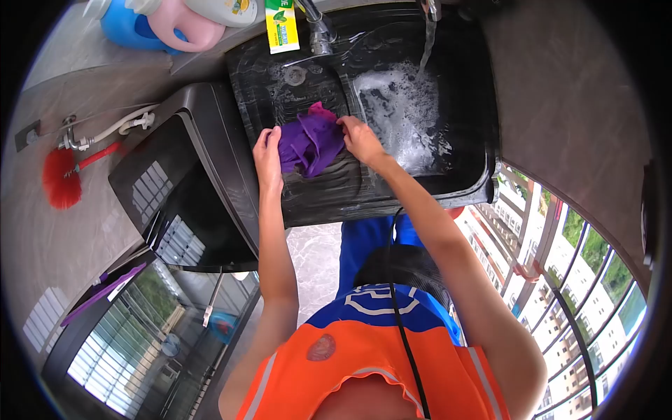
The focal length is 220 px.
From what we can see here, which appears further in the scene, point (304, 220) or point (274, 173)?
point (304, 220)

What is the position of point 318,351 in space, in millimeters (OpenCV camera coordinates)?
(-13, 162, 217)

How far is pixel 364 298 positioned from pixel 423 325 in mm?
103

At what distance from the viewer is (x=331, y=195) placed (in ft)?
1.93

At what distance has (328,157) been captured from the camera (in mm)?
540

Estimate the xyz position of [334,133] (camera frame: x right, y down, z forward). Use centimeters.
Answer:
(1.3, -19.7, 50.8)

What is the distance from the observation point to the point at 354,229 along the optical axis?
735 millimetres

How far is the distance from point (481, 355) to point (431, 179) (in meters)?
0.59

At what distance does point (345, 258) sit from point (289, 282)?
0.25 meters

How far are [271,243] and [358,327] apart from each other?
0.23 metres

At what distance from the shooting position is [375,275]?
464 mm

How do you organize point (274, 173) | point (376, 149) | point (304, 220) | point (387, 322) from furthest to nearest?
point (304, 220) > point (376, 149) > point (274, 173) > point (387, 322)

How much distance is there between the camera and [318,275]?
1810mm

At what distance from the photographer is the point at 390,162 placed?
0.42m

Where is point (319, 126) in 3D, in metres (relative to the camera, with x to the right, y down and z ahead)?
(-0.021, -0.192, 0.447)

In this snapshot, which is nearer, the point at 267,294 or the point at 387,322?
the point at 387,322

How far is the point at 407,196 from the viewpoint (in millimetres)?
391

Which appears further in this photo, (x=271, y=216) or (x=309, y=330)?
(x=271, y=216)

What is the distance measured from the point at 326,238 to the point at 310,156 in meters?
1.16

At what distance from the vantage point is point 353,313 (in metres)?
0.28

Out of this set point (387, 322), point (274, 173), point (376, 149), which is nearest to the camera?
point (387, 322)

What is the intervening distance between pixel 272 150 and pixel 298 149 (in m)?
0.06

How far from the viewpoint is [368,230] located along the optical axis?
69.2 cm
